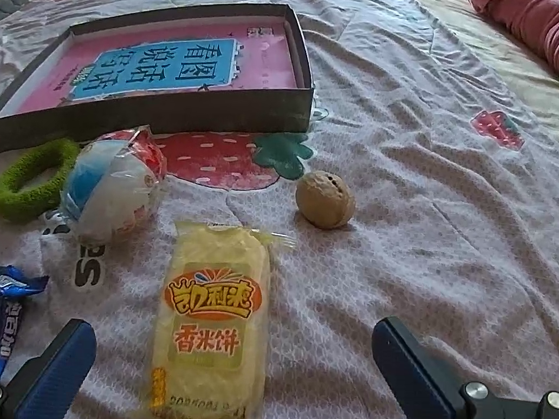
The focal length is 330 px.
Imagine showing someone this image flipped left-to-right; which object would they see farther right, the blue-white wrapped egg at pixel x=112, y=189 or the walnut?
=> the blue-white wrapped egg
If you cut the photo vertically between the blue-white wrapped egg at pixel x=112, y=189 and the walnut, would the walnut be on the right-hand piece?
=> yes
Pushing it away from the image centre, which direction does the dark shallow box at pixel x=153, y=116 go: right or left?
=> left
